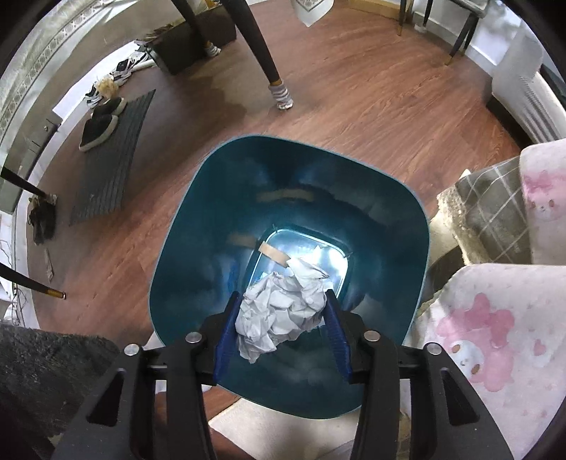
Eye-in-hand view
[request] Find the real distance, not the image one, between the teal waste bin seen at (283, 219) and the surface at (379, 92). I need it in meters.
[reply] 0.531 m.
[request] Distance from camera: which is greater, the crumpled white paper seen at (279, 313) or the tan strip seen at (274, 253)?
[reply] The tan strip.
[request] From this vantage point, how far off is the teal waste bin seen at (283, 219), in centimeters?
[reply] 42.6 cm.
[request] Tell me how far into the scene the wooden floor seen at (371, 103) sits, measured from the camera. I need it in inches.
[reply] 20.2 in.
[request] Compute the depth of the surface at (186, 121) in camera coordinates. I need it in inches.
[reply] 22.4 in.
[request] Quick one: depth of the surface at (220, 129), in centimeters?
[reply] 54.2 cm.
